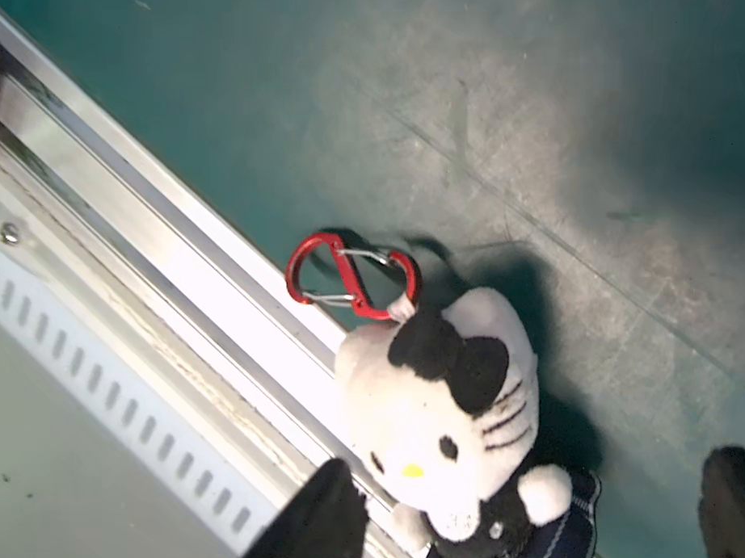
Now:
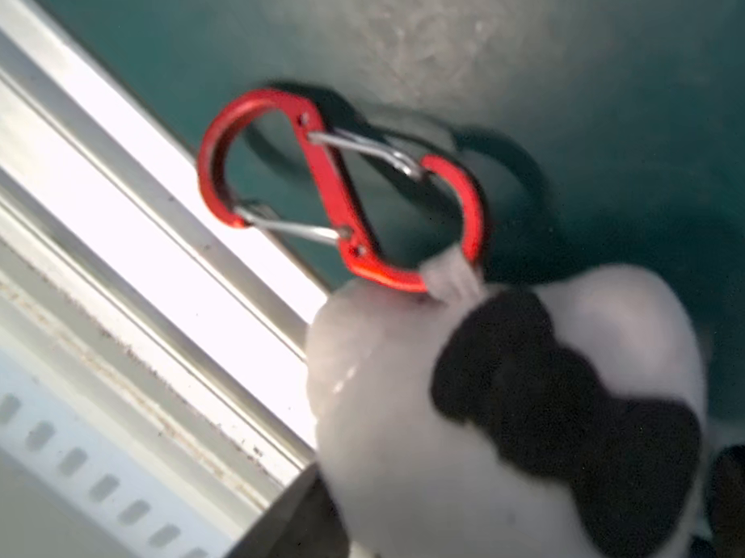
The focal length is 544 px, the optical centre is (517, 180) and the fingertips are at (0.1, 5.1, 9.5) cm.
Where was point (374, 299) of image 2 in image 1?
[368, 329]
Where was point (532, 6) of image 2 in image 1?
[432, 174]
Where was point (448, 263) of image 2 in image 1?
[401, 302]
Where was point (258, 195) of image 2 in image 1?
[315, 287]
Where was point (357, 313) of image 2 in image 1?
[359, 336]
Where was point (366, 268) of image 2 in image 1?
[364, 313]
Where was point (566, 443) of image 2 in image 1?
[440, 360]
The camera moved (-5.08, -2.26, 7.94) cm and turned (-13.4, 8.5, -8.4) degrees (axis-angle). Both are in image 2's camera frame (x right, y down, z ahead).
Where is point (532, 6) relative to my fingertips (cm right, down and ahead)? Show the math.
In image 1: (432, 174)
Lens distortion: small
With the camera's turn undone = (432, 174) rotated by (13.4, -8.5, 8.4) degrees = (354, 22)
Parallax in x = 354 - 532 = -178 px
Pixels from centre = 354 - 517 = -163 px
Depth = (focal length * move right - pixels from centre * move ahead) / parallax = (544 * (-5.08) - (-163) * 7.94) / (-178) = (-2763.52 - (-1294.22)) / (-178) = -1469.3 / (-178) = 8.3 cm
Right of the camera ~ 0.2 cm
Down from the camera ~ -2.4 cm
From the fingertips = (right, down, depth) - fingertips = (0.2, -2.4, 8.3) - (0.1, 5.1, 9.5) = (0.1, -7.5, -1.2) cm
Between the fingers? no
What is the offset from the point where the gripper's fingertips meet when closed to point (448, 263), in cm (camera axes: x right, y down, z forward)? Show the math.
In image 1: (401, 302)
Lens distortion: small
With the camera's turn undone = (401, 302) rotated by (13.4, -8.5, 8.4) degrees = (309, 151)
Parallax in x = 309 - 448 = -139 px
Pixels from centre = 309 - 517 = -208 px
Depth = (focal length * move right - pixels from centre * move ahead) / parallax = (544 * (-5.08) - (-208) * 7.94) / (-139) = (-2763.52 - (-1651.52)) / (-139) = -1112 / (-139) = 8.0 cm
Right of the camera = (x - centre x) * depth / focal length = (448 - 517) * 8.0 / 544 = -1.0 cm
Down from the camera = (y - centre y) * depth / focal length = (263 - 180) * 8.0 / 544 = 1.2 cm
From the fingertips = (right, down, depth) - fingertips = (-1.0, 1.2, 8.0) - (0.1, 5.1, 9.5) = (-1.1, -3.9, -1.5) cm
Between the fingers? no
